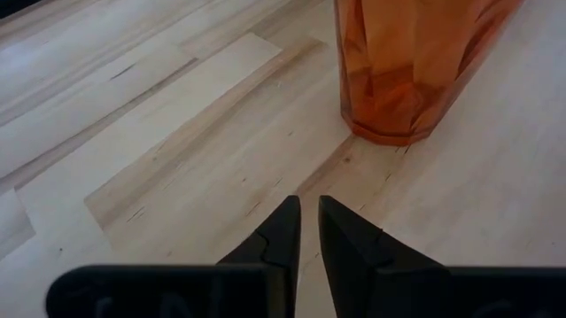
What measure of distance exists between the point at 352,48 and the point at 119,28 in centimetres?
24.8

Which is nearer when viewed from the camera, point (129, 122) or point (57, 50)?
point (129, 122)

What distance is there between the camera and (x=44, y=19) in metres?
0.293

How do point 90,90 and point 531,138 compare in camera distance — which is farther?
point 90,90

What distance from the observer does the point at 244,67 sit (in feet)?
0.732

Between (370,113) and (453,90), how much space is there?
40 millimetres

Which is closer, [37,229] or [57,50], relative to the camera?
[37,229]

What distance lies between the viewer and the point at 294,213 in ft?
0.285

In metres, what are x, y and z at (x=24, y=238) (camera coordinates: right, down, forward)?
(-0.147, 0.045, 0.162)

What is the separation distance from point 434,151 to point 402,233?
0.183 feet

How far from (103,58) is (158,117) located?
99mm

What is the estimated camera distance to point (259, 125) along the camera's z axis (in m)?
0.189

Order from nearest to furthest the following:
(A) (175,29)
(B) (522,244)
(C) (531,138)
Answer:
1. (B) (522,244)
2. (C) (531,138)
3. (A) (175,29)

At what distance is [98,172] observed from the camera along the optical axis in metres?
0.182

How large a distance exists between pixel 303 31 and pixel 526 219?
7.82 inches

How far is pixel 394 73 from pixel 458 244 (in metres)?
0.087

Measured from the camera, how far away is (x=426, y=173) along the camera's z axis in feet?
0.519

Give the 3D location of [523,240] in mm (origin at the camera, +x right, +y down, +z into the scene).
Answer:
(114, 39, 134)

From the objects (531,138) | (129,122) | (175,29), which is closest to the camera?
(531,138)

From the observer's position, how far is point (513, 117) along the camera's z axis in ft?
0.564

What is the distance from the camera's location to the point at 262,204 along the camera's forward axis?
0.158 metres

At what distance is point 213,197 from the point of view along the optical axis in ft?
0.538

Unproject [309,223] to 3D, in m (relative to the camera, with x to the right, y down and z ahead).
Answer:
(0.014, 0.034, 0.149)
